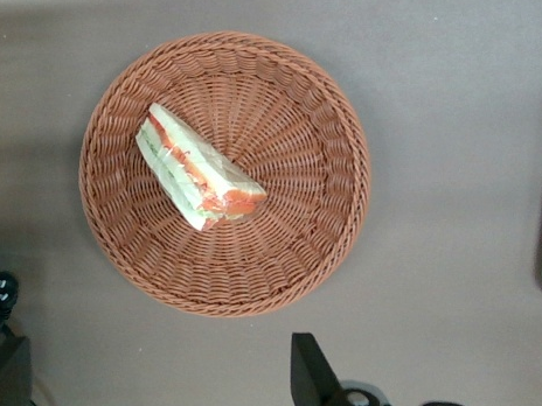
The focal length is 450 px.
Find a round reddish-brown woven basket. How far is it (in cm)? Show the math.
Pixel: (254, 96)
Endpoints: (80, 173), (368, 173)
Span in pixels = 368 - 80 = 288 px
Real span ≈ 29.1 cm
Distance from the camera = focal length * real span / span in pixels = 450 * 29.1 / 288 = 45.5 cm
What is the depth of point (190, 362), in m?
0.55
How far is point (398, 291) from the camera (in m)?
0.52
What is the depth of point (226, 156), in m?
0.50
